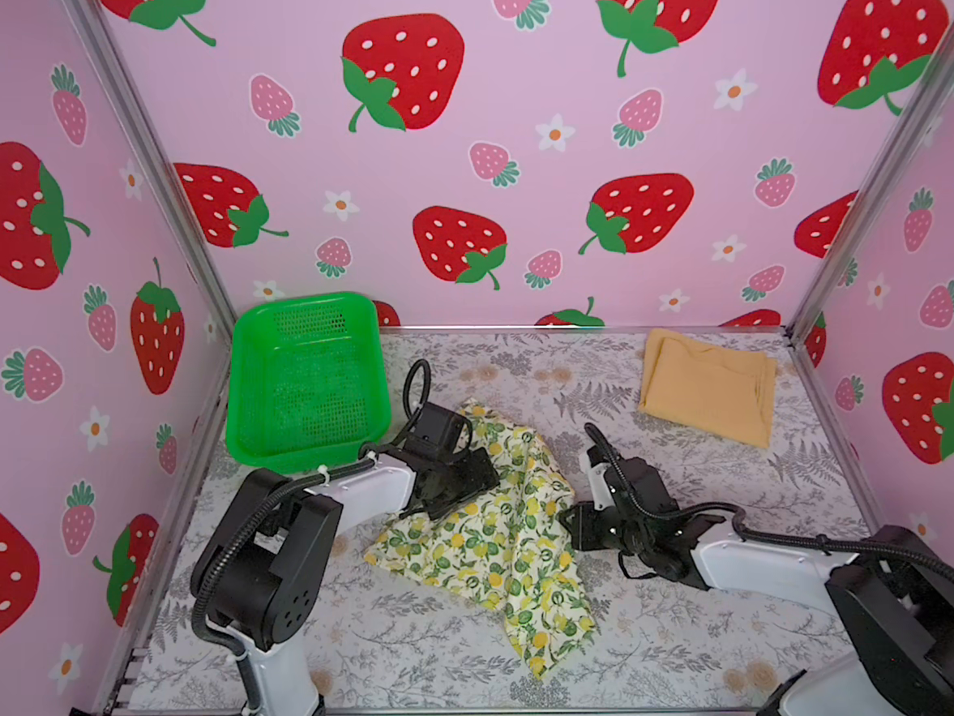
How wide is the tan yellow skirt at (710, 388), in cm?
25.2
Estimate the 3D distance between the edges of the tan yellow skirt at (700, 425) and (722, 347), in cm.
19.6
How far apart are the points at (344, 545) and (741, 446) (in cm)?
71.0
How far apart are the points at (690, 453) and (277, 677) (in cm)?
75.8
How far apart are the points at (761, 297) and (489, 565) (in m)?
0.80
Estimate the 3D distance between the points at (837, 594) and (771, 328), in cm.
92.2
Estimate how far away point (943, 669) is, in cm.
44.2
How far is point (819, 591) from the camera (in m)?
0.52
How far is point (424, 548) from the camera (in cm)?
90.7
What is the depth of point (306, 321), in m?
1.19
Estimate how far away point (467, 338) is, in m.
1.23
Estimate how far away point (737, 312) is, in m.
1.25
